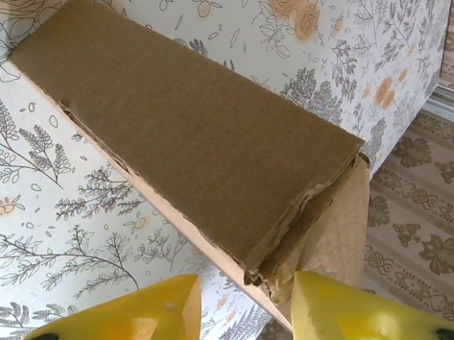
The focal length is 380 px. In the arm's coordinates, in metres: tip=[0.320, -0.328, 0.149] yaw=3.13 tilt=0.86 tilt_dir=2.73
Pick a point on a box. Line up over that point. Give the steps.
Box: pixel (259, 181)
Spot straight below the gripper: (19, 94)
Offset right in the picture: about 0.014 m
Offset up in the picture: about 0.024 m, after correcting for the viewing angle (in raw pixels, the point is below the landing spot)
Picture right, in the arm's axes = (cos(yaw), sin(yaw)) = (cos(3.13), sin(3.13)) = (-1.000, 0.012)
Picture up, in the arm's axes = (-sin(yaw), cos(yaw)) = (-0.012, -1.000)
Move = offset right * picture right + offset up * picture up = 0.014 * (-1.000, 0.012) + 0.024 * (-0.012, -1.000) = (-0.014, -0.024) m
Target = tip + move = (0.320, -0.328) + (-0.014, -0.024) = (0.306, -0.352) m
Distance to move = sqrt((-0.014)^2 + (-0.024)^2) = 0.028 m
Already lined up (within 0.02 m)? 0.028 >= 0.02, so no
